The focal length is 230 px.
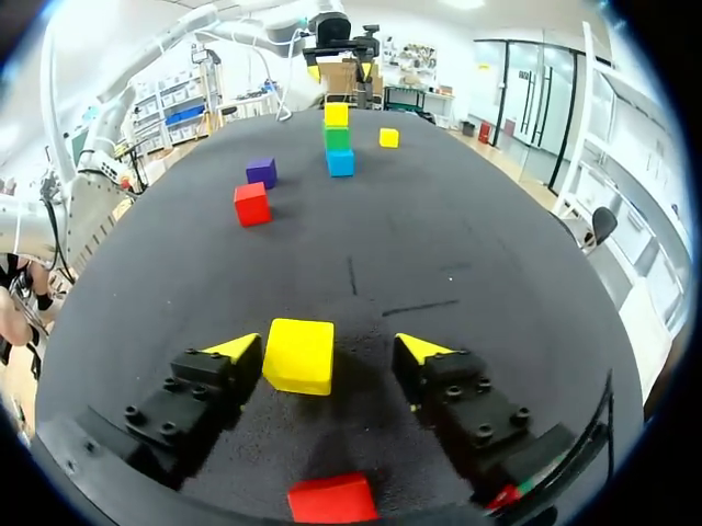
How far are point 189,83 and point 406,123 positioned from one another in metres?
4.599

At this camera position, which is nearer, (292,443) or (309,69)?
(292,443)

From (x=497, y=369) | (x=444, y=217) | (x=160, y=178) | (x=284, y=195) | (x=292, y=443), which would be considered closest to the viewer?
(x=292, y=443)

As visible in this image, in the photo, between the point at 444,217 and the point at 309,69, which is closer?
the point at 444,217

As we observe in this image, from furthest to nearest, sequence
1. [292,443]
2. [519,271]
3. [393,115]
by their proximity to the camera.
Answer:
[393,115]
[519,271]
[292,443]

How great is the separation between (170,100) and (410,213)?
5.157 m

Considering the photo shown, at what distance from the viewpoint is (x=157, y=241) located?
199 millimetres

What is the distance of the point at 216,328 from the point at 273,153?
1.048 feet

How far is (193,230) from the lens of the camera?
0.689 ft

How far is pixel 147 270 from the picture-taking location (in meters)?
0.169

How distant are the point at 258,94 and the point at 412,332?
279.9cm

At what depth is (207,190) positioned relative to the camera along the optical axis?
275 mm

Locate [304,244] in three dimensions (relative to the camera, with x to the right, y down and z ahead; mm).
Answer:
(-26, -8, 191)

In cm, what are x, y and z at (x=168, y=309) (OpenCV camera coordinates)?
(-12.8, 4.2, 14.0)

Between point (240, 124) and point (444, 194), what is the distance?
65.8 cm

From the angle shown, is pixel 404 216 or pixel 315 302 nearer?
pixel 315 302

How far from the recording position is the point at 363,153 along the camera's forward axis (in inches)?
13.79

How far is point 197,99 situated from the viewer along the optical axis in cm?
308.4

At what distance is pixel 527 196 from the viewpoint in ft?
0.901

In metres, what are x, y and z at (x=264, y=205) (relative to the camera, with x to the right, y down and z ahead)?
(-0.065, -0.045, 0.203)

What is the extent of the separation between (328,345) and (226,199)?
0.751ft

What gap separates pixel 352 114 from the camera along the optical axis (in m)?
0.625

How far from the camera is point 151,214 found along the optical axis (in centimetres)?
24.3
